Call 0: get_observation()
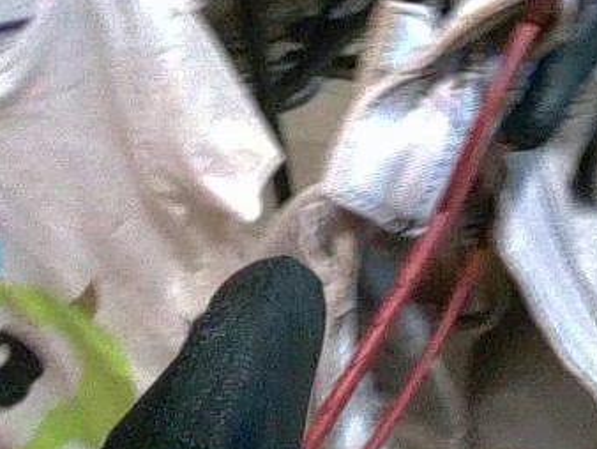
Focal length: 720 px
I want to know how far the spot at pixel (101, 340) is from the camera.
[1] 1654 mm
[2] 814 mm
2
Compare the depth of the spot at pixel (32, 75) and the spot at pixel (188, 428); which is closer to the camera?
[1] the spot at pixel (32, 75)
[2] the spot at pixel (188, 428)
2
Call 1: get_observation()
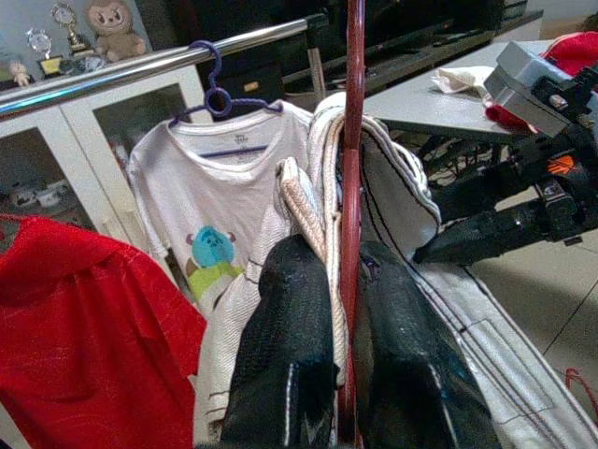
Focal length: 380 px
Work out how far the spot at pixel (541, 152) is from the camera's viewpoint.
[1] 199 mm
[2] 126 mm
1
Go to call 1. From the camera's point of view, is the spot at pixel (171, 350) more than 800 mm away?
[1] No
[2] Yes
1
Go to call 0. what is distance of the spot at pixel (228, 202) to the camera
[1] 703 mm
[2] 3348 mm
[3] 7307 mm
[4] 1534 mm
1
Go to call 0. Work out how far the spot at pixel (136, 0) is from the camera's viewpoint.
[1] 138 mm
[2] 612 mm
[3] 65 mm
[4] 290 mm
2
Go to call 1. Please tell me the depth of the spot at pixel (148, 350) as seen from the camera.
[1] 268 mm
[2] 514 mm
2
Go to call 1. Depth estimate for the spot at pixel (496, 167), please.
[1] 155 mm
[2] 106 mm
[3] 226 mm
3
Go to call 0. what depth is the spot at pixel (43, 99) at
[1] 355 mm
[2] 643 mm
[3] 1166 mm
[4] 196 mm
2
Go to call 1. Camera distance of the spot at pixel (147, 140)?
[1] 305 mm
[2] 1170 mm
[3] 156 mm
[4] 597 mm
4
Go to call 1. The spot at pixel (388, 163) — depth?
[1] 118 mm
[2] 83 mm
1
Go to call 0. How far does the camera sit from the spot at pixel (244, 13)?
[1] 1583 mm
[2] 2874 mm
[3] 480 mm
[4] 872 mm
4
